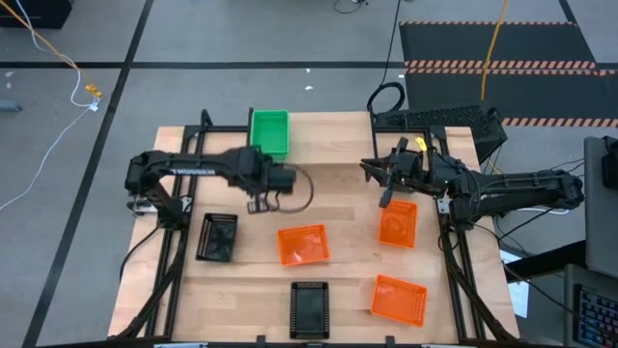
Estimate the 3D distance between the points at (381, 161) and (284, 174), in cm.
24.6
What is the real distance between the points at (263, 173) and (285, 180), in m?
0.053
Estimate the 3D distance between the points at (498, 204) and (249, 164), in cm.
67.8
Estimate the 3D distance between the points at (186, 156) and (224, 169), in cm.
8.8
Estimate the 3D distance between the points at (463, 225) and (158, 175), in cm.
82.4
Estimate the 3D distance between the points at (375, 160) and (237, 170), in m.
0.341
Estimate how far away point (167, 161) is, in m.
0.637
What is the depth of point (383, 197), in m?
0.712
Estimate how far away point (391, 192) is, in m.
0.716
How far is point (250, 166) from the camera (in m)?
0.638
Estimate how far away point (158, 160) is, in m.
0.636
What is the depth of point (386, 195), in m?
0.713
